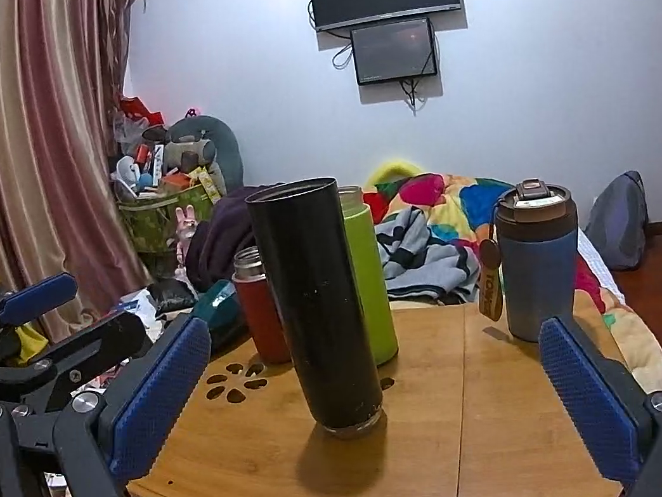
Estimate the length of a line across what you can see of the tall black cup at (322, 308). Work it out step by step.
True span ≈ 5.5 cm
Edges: (281, 318), (358, 301)
Span in the image = √((358 - 281)² + (318 - 301)²) = 79 px
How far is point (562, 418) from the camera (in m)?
0.259
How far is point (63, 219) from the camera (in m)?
1.506
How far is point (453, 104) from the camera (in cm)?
188.2
